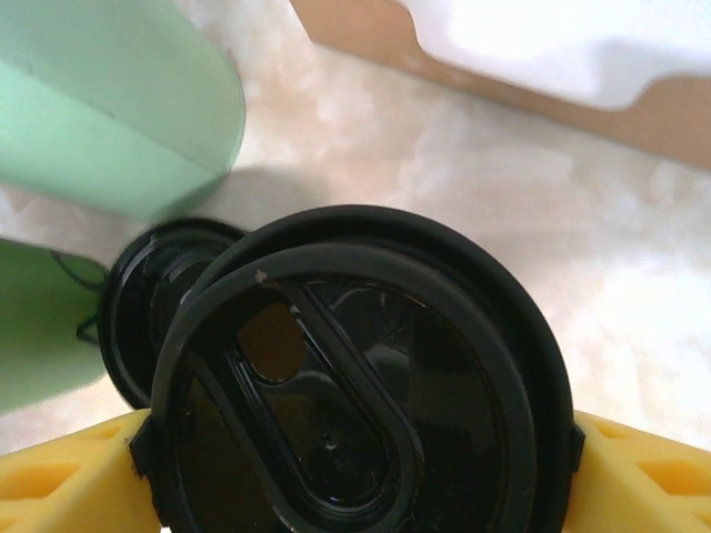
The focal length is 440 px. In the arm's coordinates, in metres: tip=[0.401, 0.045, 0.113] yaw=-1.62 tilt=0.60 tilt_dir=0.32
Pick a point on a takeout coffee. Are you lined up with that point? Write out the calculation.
Takeout coffee: at (356, 379)
Where the gripper would land, going straight down: (358, 436)
Gap right in the picture ≈ 0.003 m
Gap up in the picture ≈ 0.014 m
Picture right, in the arm's axes = (cos(yaw), sin(yaw)) = (cos(-1.62), sin(-1.62)) = (-0.049, -0.999)
Picture up, in the arm's axes = (-sin(yaw), cos(yaw)) = (0.999, -0.049)
Move = gap right · picture right + gap up · picture up = 0.003 · (-0.049, -0.999) + 0.014 · (0.999, -0.049) = (0.014, -0.004) m
New position = tip + move = (0.401, 0.045) + (0.014, -0.004) = (0.415, 0.041) m
Distance to move = √(0.014² + (-0.004)²) = 0.015 m
Lined up (within 0.02 m)? 0.015 < 0.02, so yes
